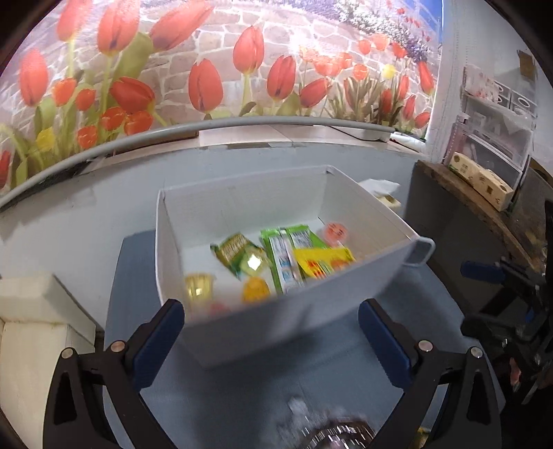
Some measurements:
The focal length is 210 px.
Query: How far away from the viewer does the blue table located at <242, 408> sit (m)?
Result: Approximately 0.172 meters.
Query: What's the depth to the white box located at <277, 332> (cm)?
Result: Approximately 20.3 centimeters.
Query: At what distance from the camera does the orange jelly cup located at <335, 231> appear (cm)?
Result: Approximately 34.9 centimeters.
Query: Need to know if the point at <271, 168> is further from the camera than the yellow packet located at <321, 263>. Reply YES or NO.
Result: YES.
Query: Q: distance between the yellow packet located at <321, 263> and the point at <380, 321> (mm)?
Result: Approximately 185 millimeters.
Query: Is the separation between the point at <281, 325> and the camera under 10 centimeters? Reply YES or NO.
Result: NO.
